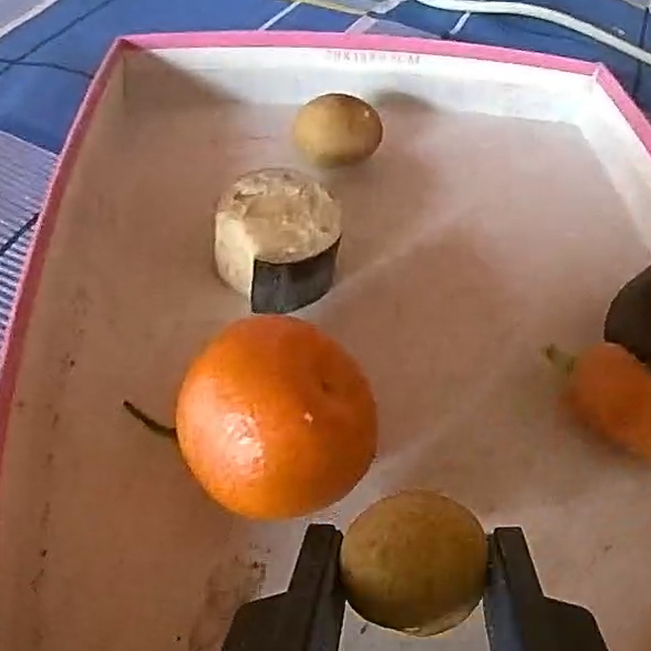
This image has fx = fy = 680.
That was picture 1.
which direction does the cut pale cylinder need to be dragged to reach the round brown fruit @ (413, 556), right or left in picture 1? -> Right.
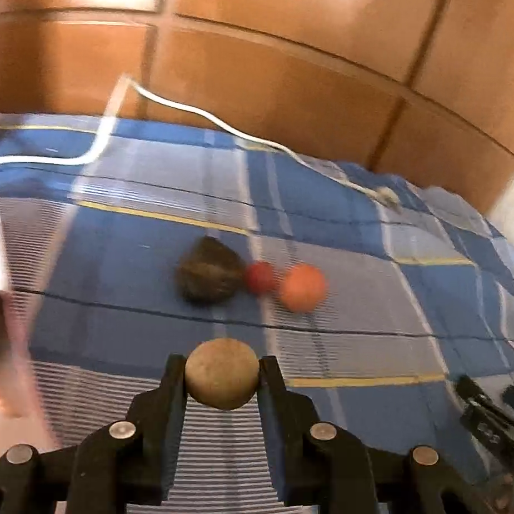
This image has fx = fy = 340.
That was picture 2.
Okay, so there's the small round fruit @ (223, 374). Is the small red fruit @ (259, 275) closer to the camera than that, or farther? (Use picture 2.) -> Farther.
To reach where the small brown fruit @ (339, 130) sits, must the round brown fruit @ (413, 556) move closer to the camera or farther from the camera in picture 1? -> Farther.
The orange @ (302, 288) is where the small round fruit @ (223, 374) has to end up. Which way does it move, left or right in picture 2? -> Right.
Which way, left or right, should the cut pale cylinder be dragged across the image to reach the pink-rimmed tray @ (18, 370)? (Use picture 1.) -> Left.
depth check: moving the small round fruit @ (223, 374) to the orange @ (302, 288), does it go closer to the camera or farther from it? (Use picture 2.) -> Farther.
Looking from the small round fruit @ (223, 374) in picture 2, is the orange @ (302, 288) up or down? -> Up.
